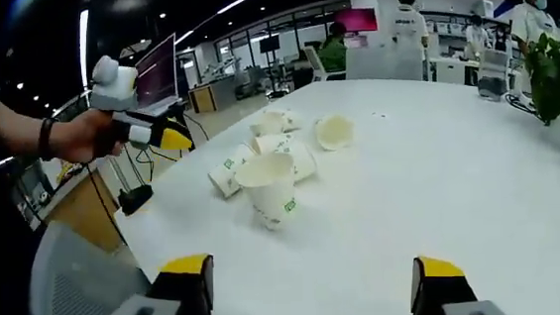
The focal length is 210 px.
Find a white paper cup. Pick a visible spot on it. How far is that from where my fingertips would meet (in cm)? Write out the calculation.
Where the fingertips would meet: at (328, 243), depth ≈ 12.8 cm
White paper cup: at (333, 131), depth ≈ 41.7 cm
Forward = object depth − fingertip depth = 41.7 − 12.8 = 28.9 cm
Right of the fingertips ≈ 3.5 cm
Down from the fingertips ≈ -11.0 cm
Distance = √(forward² + right² + down²) = √(28.9² + 3.5² + (-11.0)²) = 31.1 cm
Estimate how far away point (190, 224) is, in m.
0.293
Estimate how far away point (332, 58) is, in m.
2.026
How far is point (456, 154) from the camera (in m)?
0.341
